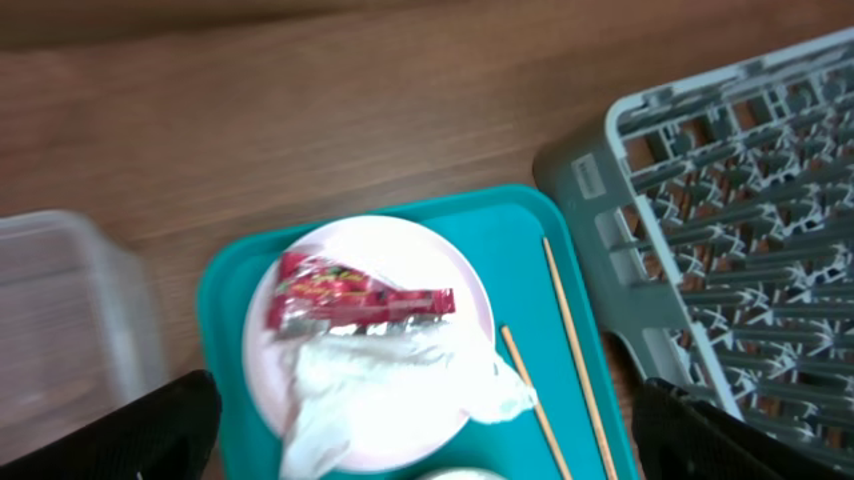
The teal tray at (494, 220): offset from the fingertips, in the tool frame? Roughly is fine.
Right 57 mm, down 78 mm, forward 277 mm.
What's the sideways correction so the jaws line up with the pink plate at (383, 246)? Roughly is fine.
Left 35 mm.
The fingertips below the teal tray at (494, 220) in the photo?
Yes.
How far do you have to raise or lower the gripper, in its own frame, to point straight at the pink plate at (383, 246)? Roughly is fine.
Down 80 mm.
